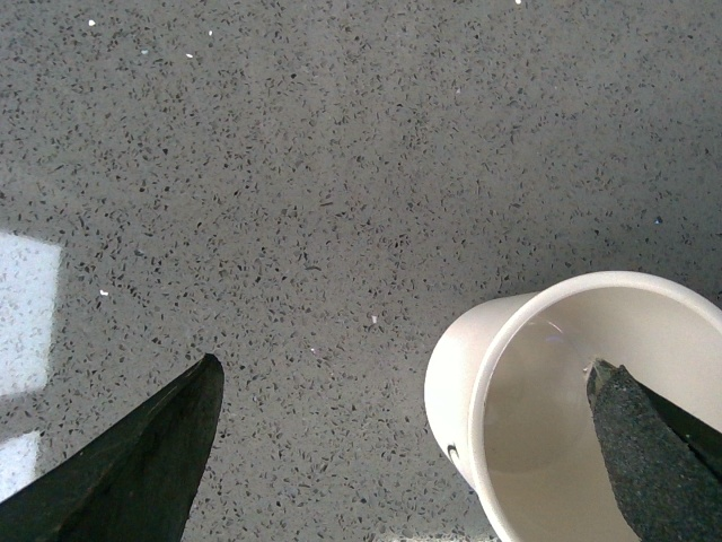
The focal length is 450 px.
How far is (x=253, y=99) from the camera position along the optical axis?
0.217 meters

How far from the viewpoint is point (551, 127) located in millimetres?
227

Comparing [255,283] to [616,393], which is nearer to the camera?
[616,393]

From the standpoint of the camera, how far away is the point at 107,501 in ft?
0.205

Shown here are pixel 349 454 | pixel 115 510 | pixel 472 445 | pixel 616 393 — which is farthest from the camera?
pixel 349 454

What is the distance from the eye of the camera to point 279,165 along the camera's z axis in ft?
0.700

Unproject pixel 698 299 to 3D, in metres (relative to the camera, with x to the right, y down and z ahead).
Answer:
(0.098, 0.006, 0.129)

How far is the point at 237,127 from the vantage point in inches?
8.43

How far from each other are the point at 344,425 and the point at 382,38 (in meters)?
0.189

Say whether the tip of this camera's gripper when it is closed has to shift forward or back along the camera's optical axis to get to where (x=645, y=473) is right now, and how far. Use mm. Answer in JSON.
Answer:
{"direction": "back", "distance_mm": 20}

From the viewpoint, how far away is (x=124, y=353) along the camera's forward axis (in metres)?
0.197

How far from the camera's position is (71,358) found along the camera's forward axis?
0.195 m

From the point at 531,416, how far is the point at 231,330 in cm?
14.2

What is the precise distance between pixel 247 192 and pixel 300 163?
29 mm

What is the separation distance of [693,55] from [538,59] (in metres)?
0.086

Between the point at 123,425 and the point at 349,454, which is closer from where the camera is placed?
the point at 123,425

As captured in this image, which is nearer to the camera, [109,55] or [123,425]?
[123,425]

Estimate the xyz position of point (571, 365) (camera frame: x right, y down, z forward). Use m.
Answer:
(0.099, 0.041, 0.209)

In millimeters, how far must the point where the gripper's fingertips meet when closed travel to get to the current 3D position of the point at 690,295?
92

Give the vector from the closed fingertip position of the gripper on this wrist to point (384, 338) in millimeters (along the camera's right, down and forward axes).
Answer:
(2, 6, 105)

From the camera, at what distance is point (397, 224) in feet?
0.701

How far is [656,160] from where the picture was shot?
229 mm

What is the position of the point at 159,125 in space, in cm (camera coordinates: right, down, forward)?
(-9.5, -7.2, 21.2)

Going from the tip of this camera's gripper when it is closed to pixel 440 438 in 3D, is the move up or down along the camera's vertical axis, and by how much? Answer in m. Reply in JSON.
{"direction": "down", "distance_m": 0.042}

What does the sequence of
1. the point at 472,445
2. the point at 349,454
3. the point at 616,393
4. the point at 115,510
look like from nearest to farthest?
the point at 115,510, the point at 616,393, the point at 472,445, the point at 349,454

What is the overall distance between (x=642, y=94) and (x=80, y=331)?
11.76 inches

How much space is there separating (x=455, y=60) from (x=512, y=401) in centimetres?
17.0
